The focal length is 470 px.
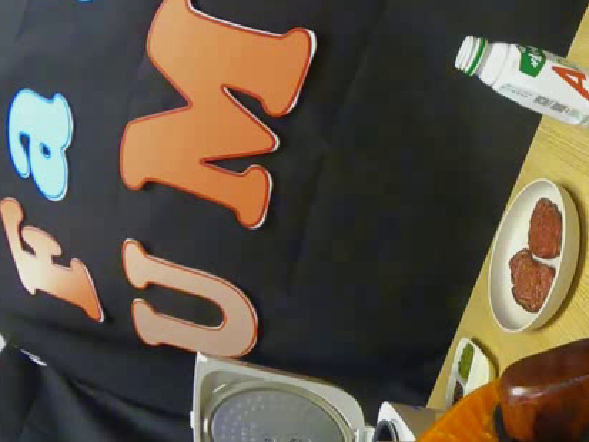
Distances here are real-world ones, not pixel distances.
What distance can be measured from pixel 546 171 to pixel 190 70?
0.58 meters

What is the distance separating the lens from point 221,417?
53.8cm

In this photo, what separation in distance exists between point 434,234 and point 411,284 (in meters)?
0.13

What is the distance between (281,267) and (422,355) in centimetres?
36.5

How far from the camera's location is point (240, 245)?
2.796 feet

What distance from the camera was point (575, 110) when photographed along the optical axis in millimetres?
315

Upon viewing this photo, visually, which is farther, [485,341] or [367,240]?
[367,240]

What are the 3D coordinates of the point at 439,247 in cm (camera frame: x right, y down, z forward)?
(25.3, 5.3, 76.9)

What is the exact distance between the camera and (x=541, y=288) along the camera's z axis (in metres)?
0.43

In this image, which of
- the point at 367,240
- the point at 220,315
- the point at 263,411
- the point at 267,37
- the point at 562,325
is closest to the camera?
the point at 562,325

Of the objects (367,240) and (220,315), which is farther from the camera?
(220,315)

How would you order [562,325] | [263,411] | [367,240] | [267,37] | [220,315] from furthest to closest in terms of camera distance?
[220,315]
[367,240]
[267,37]
[263,411]
[562,325]

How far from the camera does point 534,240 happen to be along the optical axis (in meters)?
0.47

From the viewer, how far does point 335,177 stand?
742 millimetres

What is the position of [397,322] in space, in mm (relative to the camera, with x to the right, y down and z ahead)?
(190, 228, 876)

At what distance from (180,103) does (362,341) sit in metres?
0.61

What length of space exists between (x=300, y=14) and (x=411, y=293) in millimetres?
577

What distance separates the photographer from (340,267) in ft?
2.72

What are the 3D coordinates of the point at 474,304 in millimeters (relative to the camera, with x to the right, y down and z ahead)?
(278, 156, 683)

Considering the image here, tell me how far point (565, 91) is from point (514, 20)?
342mm

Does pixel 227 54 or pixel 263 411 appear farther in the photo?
pixel 227 54

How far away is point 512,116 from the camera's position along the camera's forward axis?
2.056ft

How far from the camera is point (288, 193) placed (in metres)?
0.77
